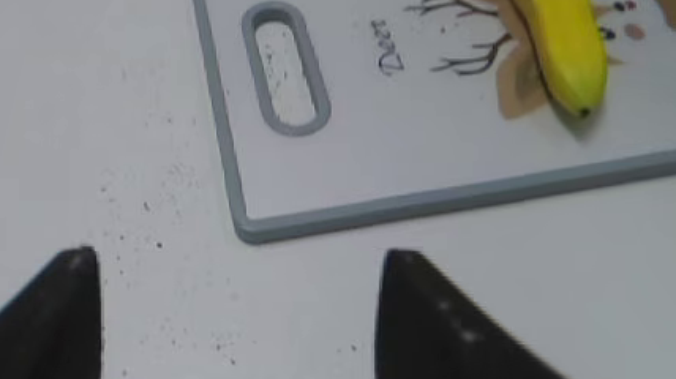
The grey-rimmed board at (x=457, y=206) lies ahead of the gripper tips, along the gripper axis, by 10.1in.
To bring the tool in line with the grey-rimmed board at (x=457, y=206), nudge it right.
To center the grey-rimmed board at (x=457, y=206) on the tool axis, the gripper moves 4.6in right and 4.7in down.
